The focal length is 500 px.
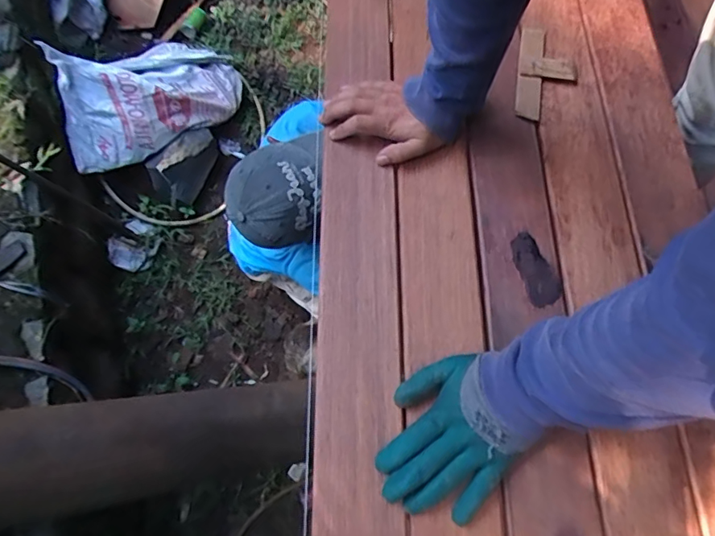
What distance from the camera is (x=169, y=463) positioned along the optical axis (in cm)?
105.8

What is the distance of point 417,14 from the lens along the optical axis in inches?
28.08

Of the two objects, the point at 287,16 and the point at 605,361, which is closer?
the point at 605,361

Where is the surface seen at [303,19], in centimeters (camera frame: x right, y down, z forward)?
(-22.3, -103.6, 208.9)

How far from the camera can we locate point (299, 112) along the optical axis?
0.983m

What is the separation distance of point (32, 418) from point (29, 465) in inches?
3.40

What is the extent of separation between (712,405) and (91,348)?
1514 millimetres

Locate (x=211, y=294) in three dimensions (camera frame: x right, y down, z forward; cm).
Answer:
(-48.3, 8.6, 165.5)

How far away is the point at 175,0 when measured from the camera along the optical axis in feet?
6.611

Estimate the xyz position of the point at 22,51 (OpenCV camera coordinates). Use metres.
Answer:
(-1.014, -0.656, 1.515)

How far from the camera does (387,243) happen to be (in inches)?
22.83

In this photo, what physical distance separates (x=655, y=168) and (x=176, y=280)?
1.449 metres

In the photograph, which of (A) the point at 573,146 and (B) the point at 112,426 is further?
(B) the point at 112,426

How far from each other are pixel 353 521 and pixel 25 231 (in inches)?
45.74

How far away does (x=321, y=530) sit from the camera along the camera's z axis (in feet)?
1.539

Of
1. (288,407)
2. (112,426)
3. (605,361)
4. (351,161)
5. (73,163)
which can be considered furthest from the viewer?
(73,163)

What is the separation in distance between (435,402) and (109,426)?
2.579 feet

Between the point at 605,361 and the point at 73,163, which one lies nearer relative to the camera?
the point at 605,361

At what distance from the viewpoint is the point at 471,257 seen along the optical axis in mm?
575

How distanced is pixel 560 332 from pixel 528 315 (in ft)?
0.597

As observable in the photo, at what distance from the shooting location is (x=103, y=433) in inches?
39.13

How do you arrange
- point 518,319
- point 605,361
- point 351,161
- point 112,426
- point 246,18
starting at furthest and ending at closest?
point 246,18 → point 112,426 → point 351,161 → point 518,319 → point 605,361

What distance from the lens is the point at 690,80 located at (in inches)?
25.21
